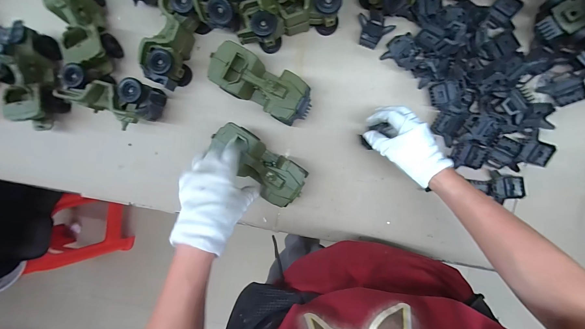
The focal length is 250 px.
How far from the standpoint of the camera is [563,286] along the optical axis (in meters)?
0.259

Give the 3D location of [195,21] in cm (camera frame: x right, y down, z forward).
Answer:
(-18.0, -26.6, 47.1)

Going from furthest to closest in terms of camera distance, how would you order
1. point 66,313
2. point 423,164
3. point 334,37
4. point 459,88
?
1. point 66,313
2. point 334,37
3. point 459,88
4. point 423,164

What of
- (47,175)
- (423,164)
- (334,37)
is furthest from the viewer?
(47,175)

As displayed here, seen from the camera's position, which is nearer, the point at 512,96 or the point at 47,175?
the point at 512,96

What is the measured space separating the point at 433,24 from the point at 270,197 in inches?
16.21

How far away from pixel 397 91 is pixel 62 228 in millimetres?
1646

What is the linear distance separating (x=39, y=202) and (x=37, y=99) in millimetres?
553

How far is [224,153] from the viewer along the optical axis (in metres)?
0.374

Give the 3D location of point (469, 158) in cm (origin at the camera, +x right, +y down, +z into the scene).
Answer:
(31.8, -1.1, 45.4)

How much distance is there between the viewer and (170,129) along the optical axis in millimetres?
517

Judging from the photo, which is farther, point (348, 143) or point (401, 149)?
point (348, 143)

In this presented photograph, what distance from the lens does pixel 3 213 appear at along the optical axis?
70.8 centimetres

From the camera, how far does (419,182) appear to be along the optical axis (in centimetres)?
37.5

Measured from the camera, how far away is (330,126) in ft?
1.603

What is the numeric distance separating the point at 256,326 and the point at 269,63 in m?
0.436

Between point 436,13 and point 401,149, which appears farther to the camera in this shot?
point 436,13

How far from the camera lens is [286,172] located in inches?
17.08

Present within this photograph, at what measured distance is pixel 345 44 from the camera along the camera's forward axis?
1.587 feet

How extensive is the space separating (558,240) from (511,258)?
0.270 meters

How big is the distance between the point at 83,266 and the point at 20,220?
80.3cm

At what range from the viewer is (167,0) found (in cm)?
44.4

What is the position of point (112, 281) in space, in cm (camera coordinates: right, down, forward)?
(-106.2, 69.1, 149.6)
